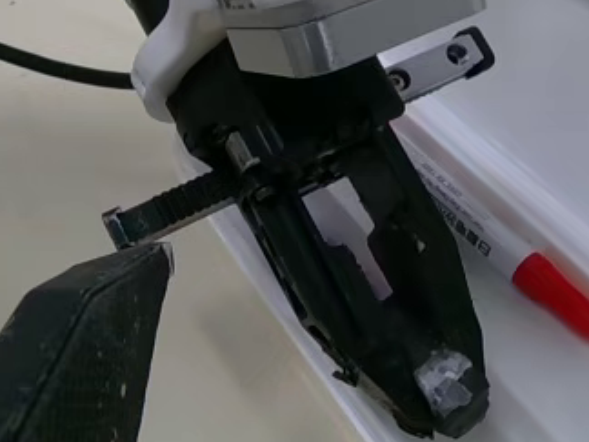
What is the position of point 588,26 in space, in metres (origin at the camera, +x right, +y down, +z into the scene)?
(0.089, -0.059, 0.207)

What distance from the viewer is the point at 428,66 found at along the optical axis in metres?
0.19

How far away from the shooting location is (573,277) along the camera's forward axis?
23.4 centimetres

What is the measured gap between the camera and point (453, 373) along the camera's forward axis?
0.18 metres

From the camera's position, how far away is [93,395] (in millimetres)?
77

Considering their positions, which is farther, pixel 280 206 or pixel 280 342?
pixel 280 342

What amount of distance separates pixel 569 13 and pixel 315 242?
0.360 ft

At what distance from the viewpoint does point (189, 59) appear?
17.2cm

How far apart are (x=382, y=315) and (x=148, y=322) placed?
0.308 ft

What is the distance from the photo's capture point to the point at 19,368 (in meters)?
0.07

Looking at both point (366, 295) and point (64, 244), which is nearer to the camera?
point (366, 295)

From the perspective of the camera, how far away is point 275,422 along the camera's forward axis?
22.8 centimetres

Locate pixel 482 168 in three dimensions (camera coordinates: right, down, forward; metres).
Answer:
(0.070, -0.020, 0.260)

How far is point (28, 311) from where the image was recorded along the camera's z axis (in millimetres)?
77

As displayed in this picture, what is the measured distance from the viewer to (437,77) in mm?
187

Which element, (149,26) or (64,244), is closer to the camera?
(149,26)

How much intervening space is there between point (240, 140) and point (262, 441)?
0.10 m

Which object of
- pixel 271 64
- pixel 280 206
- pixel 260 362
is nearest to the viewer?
pixel 271 64

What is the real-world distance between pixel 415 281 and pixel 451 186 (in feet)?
0.29

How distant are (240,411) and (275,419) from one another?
1.2 cm

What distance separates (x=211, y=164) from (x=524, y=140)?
0.12 metres

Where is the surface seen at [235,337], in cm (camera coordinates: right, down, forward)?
(-2.0, 4.0, 25.0)

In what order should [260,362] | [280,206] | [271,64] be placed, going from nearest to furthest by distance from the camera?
[271,64]
[280,206]
[260,362]
